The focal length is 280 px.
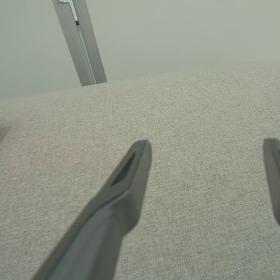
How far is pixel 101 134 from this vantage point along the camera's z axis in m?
0.35

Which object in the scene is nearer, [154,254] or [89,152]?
[154,254]

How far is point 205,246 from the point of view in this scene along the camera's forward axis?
0.703 ft

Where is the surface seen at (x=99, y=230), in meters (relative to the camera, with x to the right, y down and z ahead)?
(-0.010, 0.023, 0.074)

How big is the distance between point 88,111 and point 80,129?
0.159ft

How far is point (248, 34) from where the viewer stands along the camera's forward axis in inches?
30.58

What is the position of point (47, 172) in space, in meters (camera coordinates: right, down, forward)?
(-0.093, 0.034, 0.312)

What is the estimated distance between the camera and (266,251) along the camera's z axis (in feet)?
0.66

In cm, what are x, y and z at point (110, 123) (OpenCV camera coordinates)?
(-3.7, -2.1, 37.4)

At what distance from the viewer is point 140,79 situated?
50.1 centimetres

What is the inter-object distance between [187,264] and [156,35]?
2.262 ft

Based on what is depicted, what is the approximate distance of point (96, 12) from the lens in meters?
0.75

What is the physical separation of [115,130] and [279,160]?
11.08 inches

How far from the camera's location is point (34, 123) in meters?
0.41

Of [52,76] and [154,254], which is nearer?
[154,254]

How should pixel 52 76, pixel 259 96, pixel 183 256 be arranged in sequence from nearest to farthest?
pixel 183 256
pixel 259 96
pixel 52 76

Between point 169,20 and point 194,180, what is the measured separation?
61.4cm

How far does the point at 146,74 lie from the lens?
84.5 centimetres

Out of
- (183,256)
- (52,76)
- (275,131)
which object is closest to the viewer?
(183,256)

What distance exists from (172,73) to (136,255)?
0.36 meters

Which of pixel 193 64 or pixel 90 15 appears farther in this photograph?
pixel 193 64

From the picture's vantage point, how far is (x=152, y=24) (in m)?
0.76

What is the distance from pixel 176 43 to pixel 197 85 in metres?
0.40
